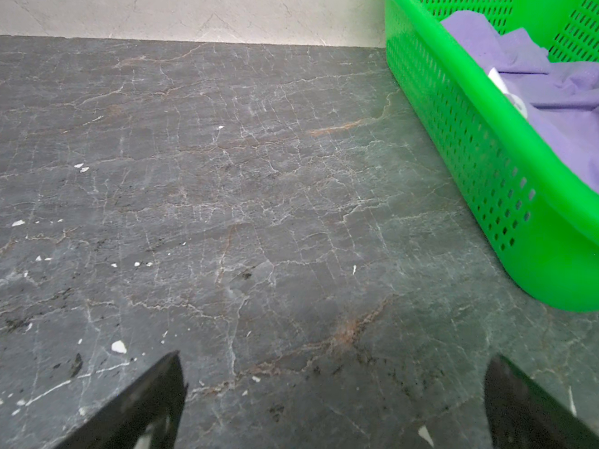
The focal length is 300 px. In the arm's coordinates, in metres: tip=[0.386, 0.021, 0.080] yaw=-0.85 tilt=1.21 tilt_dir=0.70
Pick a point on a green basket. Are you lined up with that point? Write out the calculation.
Green basket: pixel (577, 253)
Where the gripper would land if lowered straight down: (326, 414)
Offset right in the image ≈ 0.110 m
Offset up in the image ≈ 0.046 m
Image right, in the arm's axes = (cos(yaw), sin(yaw)) = (cos(-0.85), sin(-0.85)) = (0.660, -0.751)
Image up, in the arm's axes = (-sin(yaw), cos(yaw)) = (0.751, 0.660)
Move = offset right * image right + offset up * image up = 0.110 * (0.660, -0.751) + 0.046 * (0.751, 0.660) = (0.107, -0.052) m
New position = tip + move = (0.386, 0.021) + (0.107, -0.052) = (0.493, -0.031) m
Distance to move = sqrt(0.107^2 + (-0.052)^2) = 0.119 m
Lined up (within 0.02 m)? 0.119 >= 0.02, so no
